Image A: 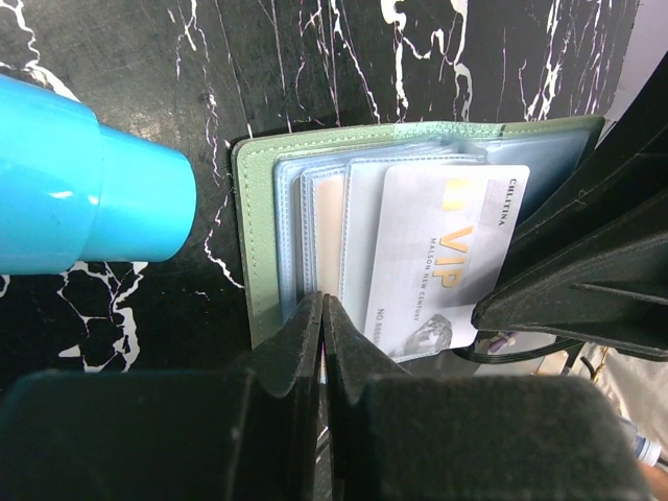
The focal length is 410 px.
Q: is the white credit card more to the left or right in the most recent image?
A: Right.
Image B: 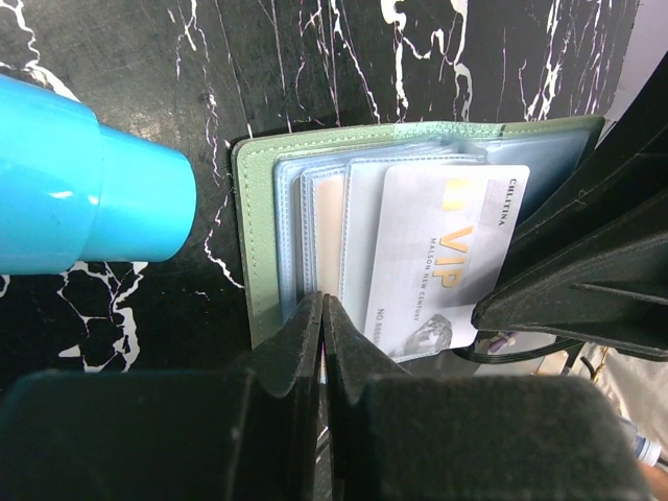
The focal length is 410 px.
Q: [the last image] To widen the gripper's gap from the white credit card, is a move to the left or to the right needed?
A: Left.
